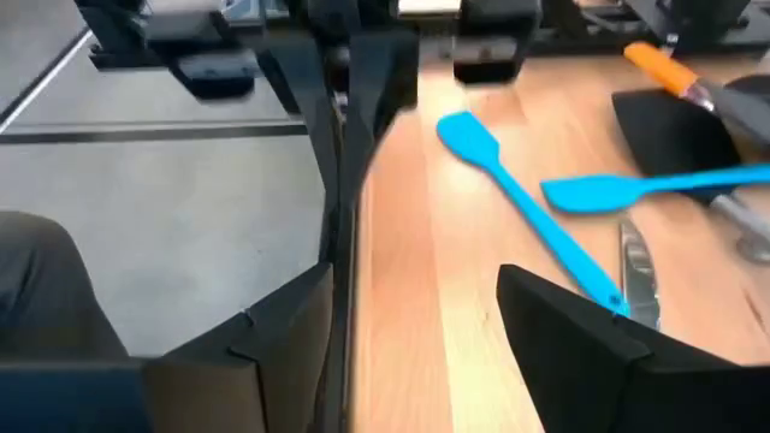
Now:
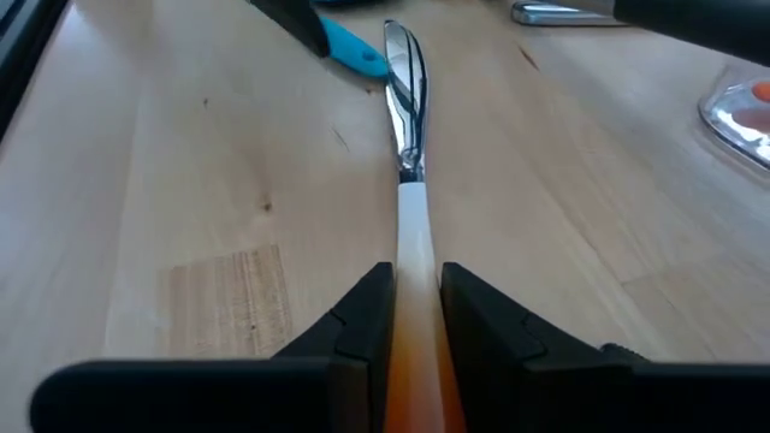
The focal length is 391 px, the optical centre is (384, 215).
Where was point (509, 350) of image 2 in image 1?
on the gripper
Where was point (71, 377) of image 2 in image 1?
on the gripper
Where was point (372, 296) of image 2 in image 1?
on the gripper
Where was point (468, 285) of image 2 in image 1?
on the gripper
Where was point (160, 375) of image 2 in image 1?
on the gripper
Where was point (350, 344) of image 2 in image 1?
on the gripper
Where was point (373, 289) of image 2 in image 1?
on the gripper
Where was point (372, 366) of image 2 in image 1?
on the gripper
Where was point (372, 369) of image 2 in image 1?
on the gripper
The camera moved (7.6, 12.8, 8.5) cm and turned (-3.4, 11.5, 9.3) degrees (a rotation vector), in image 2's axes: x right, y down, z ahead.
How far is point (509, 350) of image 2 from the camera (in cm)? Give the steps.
Same point in image 1: it moves with the camera, so can't triangulate
Estimated depth ~ 6.3 cm
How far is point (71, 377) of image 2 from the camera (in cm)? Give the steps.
Same point in image 1: it moves with the camera, so can't triangulate
Estimated depth ~ 3.3 cm
